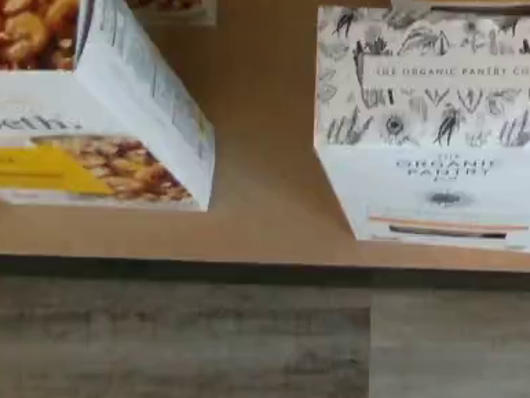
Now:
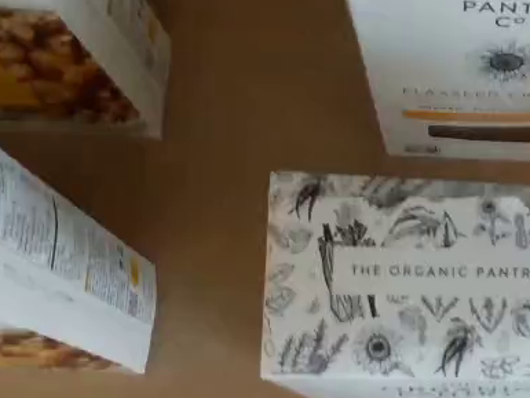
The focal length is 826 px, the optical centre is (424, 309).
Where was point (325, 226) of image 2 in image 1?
[358, 42]
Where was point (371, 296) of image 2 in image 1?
[389, 90]
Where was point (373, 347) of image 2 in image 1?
[391, 125]
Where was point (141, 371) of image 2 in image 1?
[205, 209]
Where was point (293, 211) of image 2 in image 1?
[335, 32]
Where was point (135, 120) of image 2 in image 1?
[198, 8]
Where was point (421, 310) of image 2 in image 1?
[424, 99]
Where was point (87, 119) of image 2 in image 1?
[160, 6]
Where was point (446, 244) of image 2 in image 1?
[442, 52]
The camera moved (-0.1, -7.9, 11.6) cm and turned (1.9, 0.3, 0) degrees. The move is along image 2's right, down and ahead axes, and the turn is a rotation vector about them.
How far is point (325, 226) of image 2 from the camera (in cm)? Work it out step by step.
Same point in image 1: (358, 42)
Lens distortion: small
Corrected for the turn = (358, 42) rotated by (-1.9, -0.3, 0) degrees = (354, 72)
Parallax in y = 72 - 226 = -154 px
Pixels from centre = 72 - 309 = -237 px
Depth = (focal length × move down - pixels from centre × move ahead) / parallax = (826 × (-7.9) - (-237) × 11.6) / (-154) = (-6525.4 - (-2749.2)) / (-154) = -3776.2 / (-154) = 24.5 cm
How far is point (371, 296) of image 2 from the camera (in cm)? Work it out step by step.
Same point in image 1: (389, 90)
Lens distortion: small
Corrected for the turn = (389, 90) rotated by (-1.9, -0.3, 0) degrees = (385, 119)
Parallax in y = 119 - 296 = -177 px
Pixels from centre = 119 - 309 = -190 px
Depth = (focal length × move down - pixels from centre × move ahead) / parallax = (826 × (-7.9) - (-190) × 11.6) / (-177) = (-6525.4 - (-2204)) / (-177) = -4321.4 / (-177) = 24.4 cm
